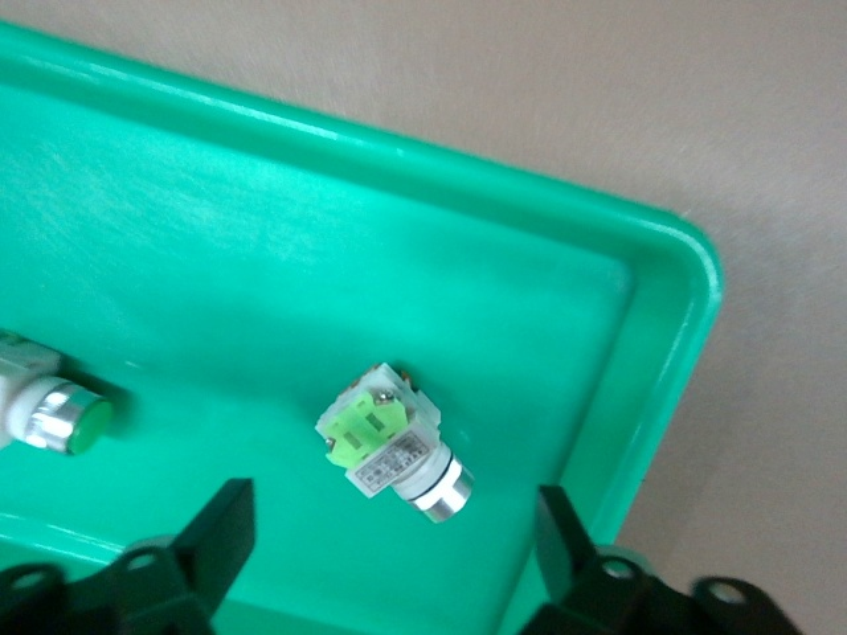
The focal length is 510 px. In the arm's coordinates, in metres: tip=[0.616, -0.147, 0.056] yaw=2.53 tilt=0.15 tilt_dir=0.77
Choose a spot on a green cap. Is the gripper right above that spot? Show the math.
Green cap: pixel (91, 425)
Spot straight below the gripper: (402, 469)
Gap right in the image ≈ -0.130 m
Gap up in the image ≈ 0.011 m
Image right, in the arm's axes = (cos(yaw), sin(yaw)) = (cos(2.53), sin(2.53)) = (-0.819, 0.574)
Image up, in the arm's axes = (-sin(yaw), cos(yaw)) = (-0.574, -0.819)
Move = gap right × image right + gap up × image up = -0.130 × (-0.819, 0.574) + 0.011 × (-0.574, -0.819) = (0.100, -0.084) m
Goal = tip + move = (0.616, -0.147) + (0.100, -0.084) = (0.716, -0.231) m
Length of the move = √(0.100² + (-0.084)²) = 0.131 m
Lined up (within 0.02 m)? 0.131 ≥ 0.02, so no
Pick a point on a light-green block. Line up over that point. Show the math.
Light-green block: pixel (392, 443)
Spot straight below the gripper: (402, 469)
Gap right in the image ≈ -0.003 m
Gap up in the image ≈ 0.011 m
Image right, in the arm's axes = (cos(yaw), sin(yaw)) = (cos(2.53), sin(2.53)) = (-0.819, 0.574)
Image up, in the arm's axes = (-sin(yaw), cos(yaw)) = (-0.574, -0.819)
Move = gap right × image right + gap up × image up = -0.003 × (-0.819, 0.574) + 0.011 × (-0.574, -0.819) = (-0.004, -0.011) m
Goal = tip + move = (0.616, -0.147) + (-0.004, -0.011) = (0.612, -0.158) m
Length of the move = √((-0.004)² + (-0.011)²) = 0.012 m
Lined up before the move (within 0.02 m)? 0.012 < 0.02, so yes
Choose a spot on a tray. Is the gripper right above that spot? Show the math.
Tray: pixel (265, 238)
Spot straight below the gripper: (402, 469)
Gap right in the image ≈ -0.053 m
Gap up in the image ≈ 0.085 m
Image right, in the arm's axes = (cos(yaw), sin(yaw)) = (cos(2.53), sin(2.53)) = (-0.819, 0.574)
Image up, in the arm's axes = (-sin(yaw), cos(yaw)) = (-0.574, -0.819)
Move = gap right × image right + gap up × image up = -0.053 × (-0.819, 0.574) + 0.085 × (-0.574, -0.819) = (-0.005, -0.100) m
Goal = tip + move = (0.616, -0.147) + (-0.005, -0.100) = (0.611, -0.247) m
Length of the move = √((-0.005)² + (-0.100)²) = 0.100 m
Lined up (within 0.02 m)? 0.100 ≥ 0.02, so no
